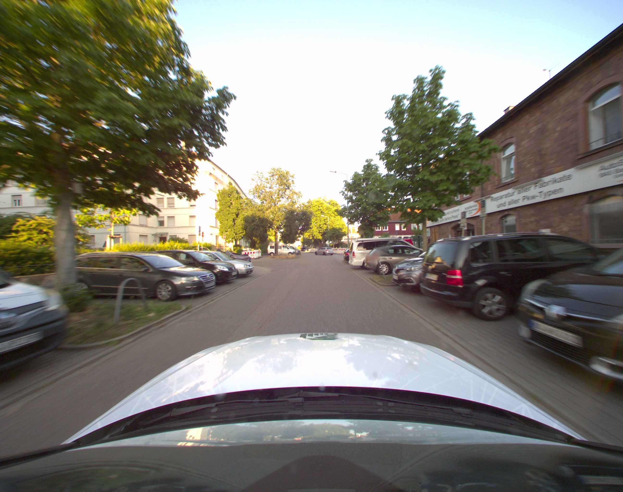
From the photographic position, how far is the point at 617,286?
2.43m

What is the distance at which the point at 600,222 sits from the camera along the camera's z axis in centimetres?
848

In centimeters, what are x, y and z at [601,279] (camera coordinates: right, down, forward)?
(324, 39, 265)

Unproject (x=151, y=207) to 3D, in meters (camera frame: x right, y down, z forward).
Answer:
(-5.65, -1.25, 7.99)

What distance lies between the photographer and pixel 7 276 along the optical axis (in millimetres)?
3575

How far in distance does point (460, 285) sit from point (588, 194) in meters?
8.71

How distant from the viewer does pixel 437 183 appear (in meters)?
8.95

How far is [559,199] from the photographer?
9.75 m

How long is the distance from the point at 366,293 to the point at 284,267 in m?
11.8

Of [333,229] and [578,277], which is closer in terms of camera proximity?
[578,277]

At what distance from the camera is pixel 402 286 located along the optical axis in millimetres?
7125

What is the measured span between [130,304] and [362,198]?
56.7 feet

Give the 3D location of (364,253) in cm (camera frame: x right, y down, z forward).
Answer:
(304, 56, 1446)

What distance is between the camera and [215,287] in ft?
28.0

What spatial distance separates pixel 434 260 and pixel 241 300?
5306mm

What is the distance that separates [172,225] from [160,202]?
4.19 meters

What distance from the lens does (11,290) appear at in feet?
10.4

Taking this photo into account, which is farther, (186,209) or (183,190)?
(186,209)

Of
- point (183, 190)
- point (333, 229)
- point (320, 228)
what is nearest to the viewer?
point (183, 190)

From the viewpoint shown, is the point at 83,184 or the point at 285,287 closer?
the point at 83,184

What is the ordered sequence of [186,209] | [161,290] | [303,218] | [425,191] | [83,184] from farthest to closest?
1. [186,209]
2. [303,218]
3. [425,191]
4. [161,290]
5. [83,184]

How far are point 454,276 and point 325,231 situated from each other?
201ft

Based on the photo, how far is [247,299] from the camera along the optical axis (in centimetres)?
713
